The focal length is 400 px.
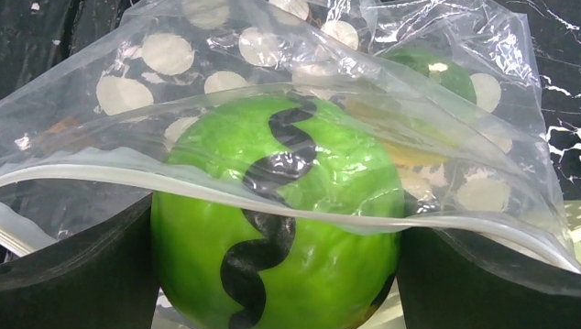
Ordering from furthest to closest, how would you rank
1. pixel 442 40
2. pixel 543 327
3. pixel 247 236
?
pixel 442 40, pixel 247 236, pixel 543 327

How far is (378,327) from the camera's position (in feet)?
0.872

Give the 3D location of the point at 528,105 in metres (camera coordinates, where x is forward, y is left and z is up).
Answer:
(0.277, -0.167, 0.041)

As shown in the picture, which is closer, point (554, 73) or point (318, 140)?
point (318, 140)

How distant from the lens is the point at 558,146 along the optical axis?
0.929 feet

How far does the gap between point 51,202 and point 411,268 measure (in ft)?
0.759

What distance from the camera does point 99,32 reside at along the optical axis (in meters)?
0.274

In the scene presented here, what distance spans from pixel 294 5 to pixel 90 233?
8.47 inches

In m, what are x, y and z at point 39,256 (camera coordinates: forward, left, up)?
(0.086, 0.055, -0.020)

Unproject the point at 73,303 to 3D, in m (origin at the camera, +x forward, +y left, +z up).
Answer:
(0.079, 0.043, -0.028)

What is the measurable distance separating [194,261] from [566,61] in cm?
30.8

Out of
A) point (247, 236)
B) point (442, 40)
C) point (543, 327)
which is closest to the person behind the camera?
point (543, 327)

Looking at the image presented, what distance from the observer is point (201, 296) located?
10.5 centimetres

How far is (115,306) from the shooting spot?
0.100 meters

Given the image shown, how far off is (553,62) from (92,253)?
1.055ft

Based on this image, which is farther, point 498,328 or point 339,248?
point 339,248

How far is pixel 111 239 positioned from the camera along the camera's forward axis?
97 mm

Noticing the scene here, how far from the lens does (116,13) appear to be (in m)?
0.274

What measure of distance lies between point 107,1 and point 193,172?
232 millimetres

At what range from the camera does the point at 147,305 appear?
12.2 centimetres

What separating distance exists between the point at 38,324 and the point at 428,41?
268 mm

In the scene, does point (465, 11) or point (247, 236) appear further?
point (465, 11)

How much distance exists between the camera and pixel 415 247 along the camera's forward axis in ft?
0.389
